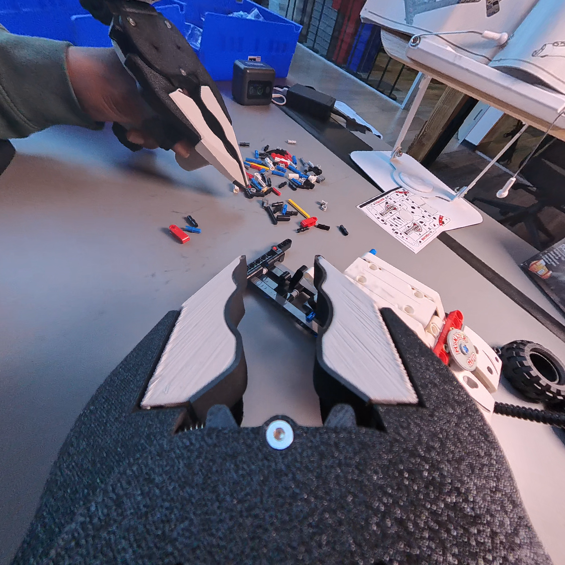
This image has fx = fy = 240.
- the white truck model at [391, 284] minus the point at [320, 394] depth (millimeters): 74
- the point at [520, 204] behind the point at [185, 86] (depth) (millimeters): 2044
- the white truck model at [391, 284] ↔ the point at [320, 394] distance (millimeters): 101
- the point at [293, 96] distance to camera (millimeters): 516
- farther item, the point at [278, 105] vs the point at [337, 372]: point at [278, 105]
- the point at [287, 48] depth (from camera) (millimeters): 576
